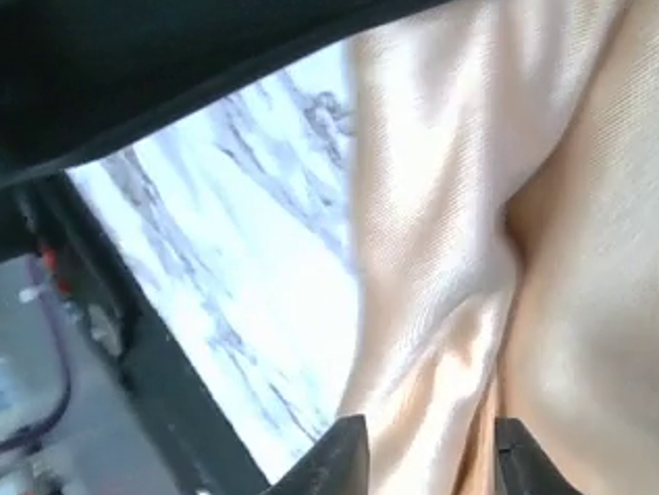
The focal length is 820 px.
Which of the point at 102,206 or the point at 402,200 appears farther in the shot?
the point at 102,206

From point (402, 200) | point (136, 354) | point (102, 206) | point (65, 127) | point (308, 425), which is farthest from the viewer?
point (136, 354)

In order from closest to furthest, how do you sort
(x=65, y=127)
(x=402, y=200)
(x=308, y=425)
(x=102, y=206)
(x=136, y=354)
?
(x=65, y=127) < (x=402, y=200) < (x=308, y=425) < (x=102, y=206) < (x=136, y=354)

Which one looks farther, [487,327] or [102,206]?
[102,206]

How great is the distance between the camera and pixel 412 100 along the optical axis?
150 millimetres

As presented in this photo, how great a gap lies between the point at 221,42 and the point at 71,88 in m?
0.022

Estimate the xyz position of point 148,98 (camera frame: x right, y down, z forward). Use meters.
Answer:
(-0.025, -0.021, 0.126)

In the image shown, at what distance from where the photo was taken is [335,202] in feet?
0.717

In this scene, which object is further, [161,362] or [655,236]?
[161,362]

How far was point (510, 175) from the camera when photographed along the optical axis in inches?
6.04

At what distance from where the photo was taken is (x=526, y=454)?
0.387 feet

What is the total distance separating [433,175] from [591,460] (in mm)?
71

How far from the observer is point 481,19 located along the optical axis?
0.446 ft

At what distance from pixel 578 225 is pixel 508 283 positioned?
0.027 m

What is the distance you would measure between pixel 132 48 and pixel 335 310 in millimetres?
129

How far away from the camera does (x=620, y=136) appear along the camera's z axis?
0.132 m

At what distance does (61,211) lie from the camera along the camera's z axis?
1.415 ft

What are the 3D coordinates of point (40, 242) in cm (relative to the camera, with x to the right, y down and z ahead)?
(-15.0, -0.1, 46.0)

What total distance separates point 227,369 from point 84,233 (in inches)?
4.85

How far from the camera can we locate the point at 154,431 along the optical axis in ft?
1.597

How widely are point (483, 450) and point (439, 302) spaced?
0.159ft

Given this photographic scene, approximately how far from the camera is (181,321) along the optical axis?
1.202 ft

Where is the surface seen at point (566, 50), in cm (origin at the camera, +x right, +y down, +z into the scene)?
(3.9, -3.3, 13.4)
